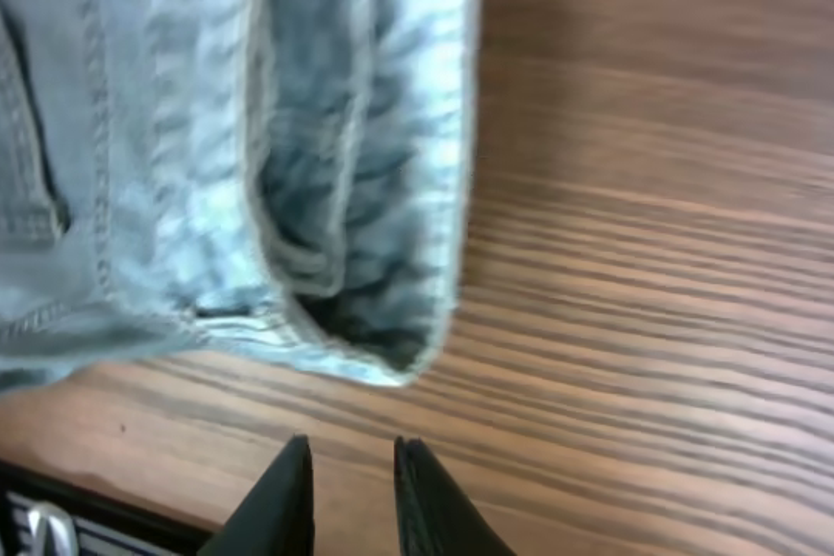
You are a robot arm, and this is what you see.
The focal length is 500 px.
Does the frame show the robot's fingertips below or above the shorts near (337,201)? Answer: below
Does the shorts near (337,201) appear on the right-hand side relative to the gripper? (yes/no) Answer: no
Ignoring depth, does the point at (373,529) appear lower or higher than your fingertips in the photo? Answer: lower
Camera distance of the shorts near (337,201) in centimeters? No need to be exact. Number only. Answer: 18
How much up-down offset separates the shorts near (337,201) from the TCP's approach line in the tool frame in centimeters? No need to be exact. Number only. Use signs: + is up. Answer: +2
